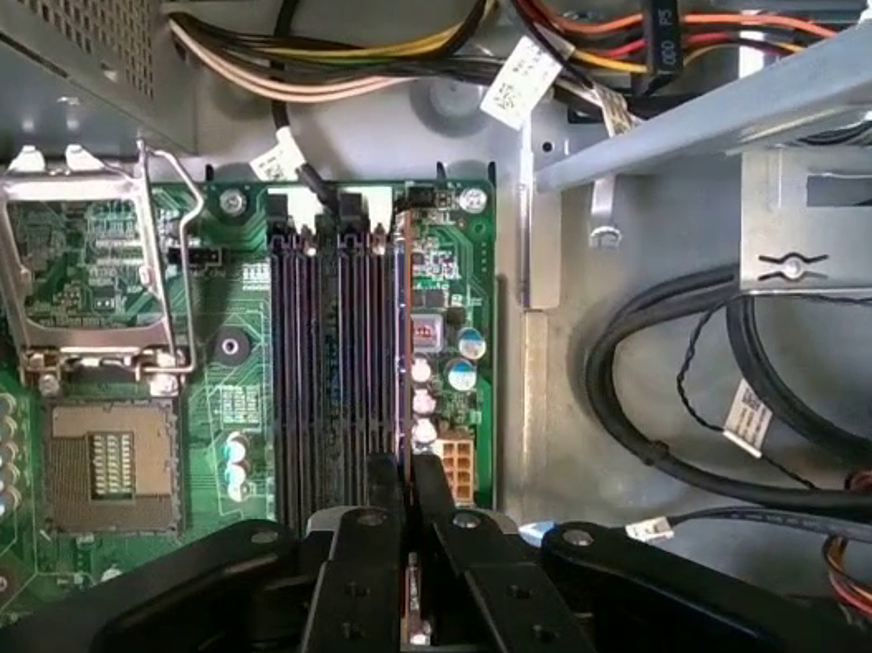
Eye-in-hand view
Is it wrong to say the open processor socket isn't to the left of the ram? yes
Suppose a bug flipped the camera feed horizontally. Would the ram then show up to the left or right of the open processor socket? left
